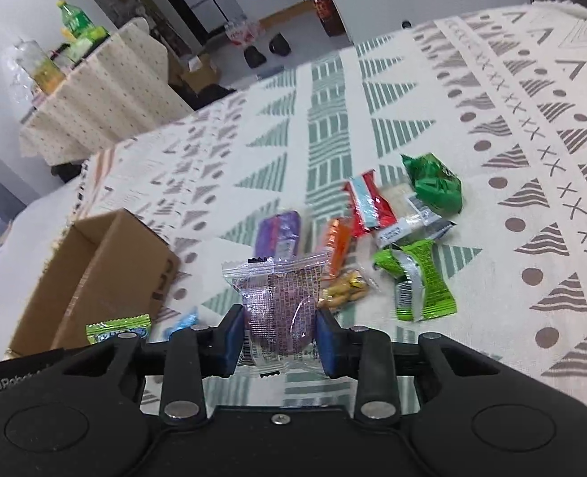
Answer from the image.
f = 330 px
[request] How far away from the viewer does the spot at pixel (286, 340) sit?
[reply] 5.1 in
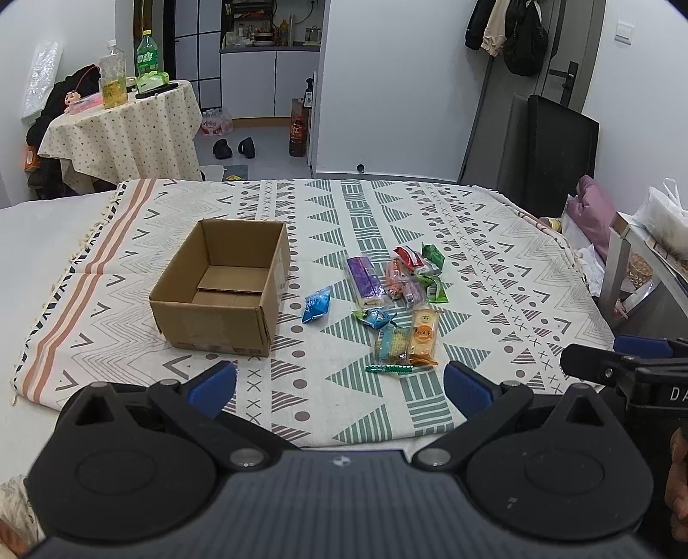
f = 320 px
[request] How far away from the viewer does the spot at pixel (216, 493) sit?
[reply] 1.8 in
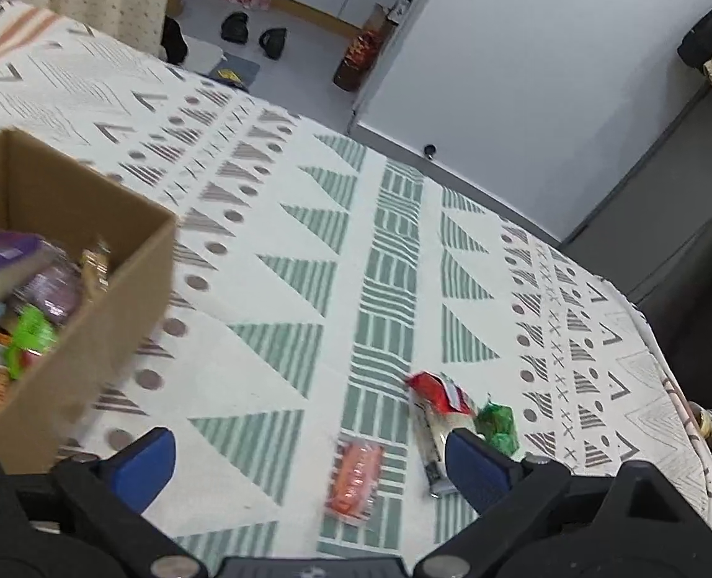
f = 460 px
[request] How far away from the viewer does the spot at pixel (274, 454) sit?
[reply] 11.0 in
